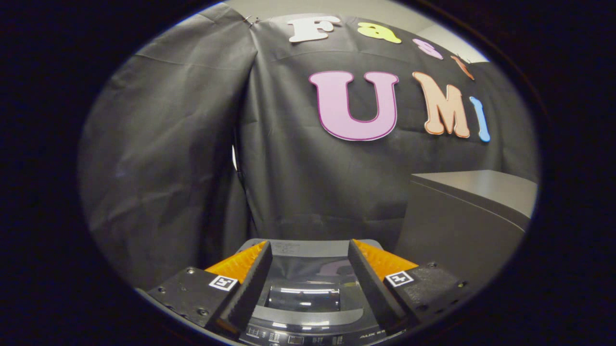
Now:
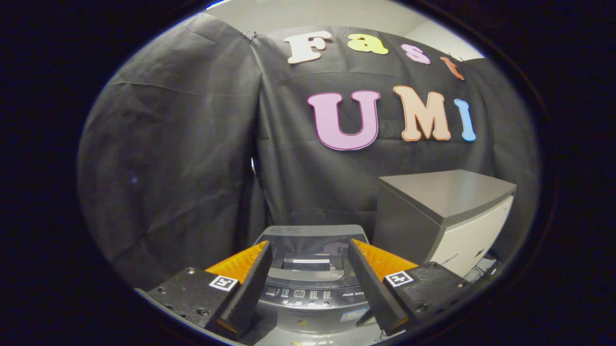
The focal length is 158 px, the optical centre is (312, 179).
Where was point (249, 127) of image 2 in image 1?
[231, 106]
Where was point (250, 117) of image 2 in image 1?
[233, 94]
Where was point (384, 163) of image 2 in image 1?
[403, 160]
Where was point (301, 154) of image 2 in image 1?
[296, 144]
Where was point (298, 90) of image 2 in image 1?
[298, 68]
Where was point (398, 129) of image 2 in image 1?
[419, 119]
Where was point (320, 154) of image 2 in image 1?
[323, 145]
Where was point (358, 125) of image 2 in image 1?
[372, 110]
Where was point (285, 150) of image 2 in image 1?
[276, 137]
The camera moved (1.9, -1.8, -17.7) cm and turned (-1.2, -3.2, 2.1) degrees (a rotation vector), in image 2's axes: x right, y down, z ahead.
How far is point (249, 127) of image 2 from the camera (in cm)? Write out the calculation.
Match in image 1: (231, 106)
Lens distortion: too large to triangulate
Estimated depth ≈ 55.2 cm
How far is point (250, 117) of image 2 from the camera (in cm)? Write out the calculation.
Match in image 1: (233, 94)
Lens distortion: too large to triangulate
Estimated depth ≈ 54.9 cm
